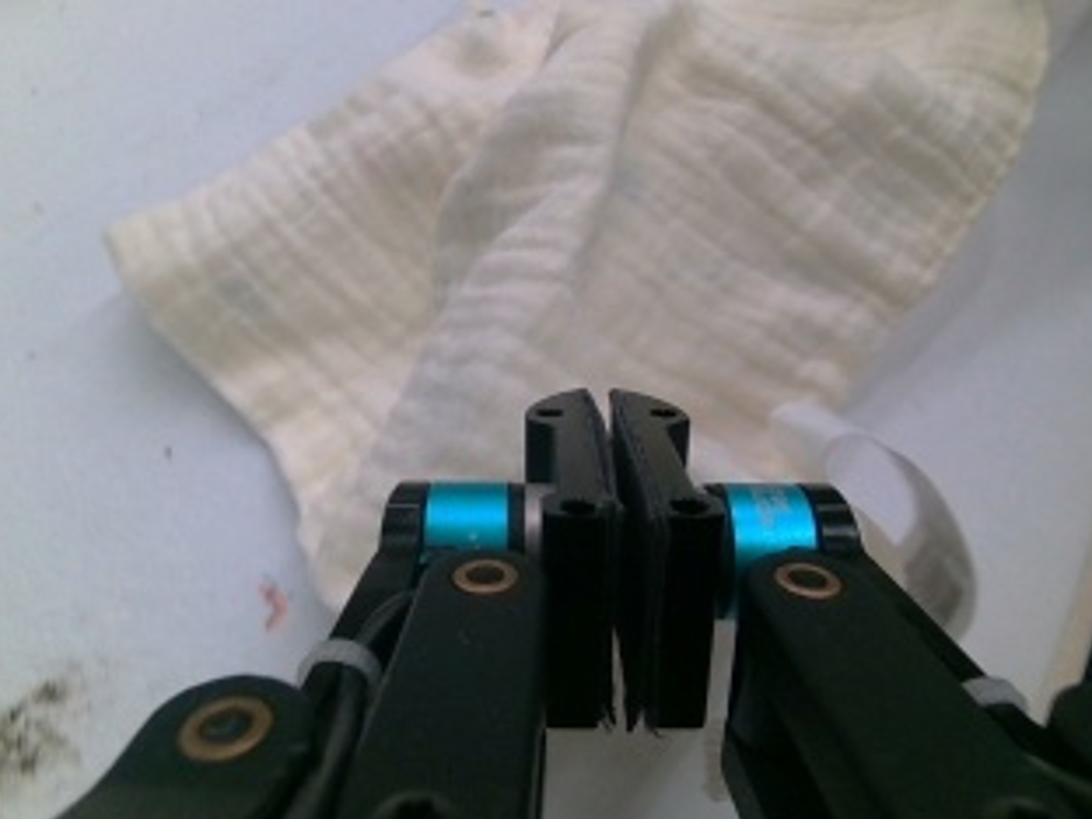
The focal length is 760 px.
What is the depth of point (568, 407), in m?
0.11
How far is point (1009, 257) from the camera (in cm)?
22.1
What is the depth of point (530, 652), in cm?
6.2
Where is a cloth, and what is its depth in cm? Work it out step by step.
Location: (659, 225)
Edges: (193, 366), (1028, 128)
Span in pixels = √((1028 - 193)² + (366 - 128)²) = 868 px
Real span ≈ 22.5 cm
Depth = focal length × real span / span in pixels = 760 × 22.5 / 868 = 19.7 cm
